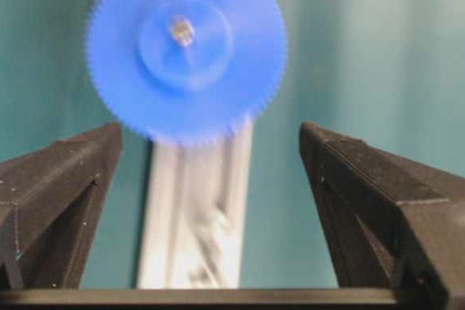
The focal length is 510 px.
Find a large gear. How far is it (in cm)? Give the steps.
Pixel: (188, 38)
Opposite edges: (90, 16), (279, 83)
Span in the image = sqrt((279 - 90)^2 + (83 - 16)^2) = 201 px
Real span ≈ 11.5 cm
Distance = focal length * real span / span in the image = 510 * 11.5 / 201 = 29.2 cm
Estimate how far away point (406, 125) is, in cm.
34.0
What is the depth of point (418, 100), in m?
0.342
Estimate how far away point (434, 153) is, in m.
0.337
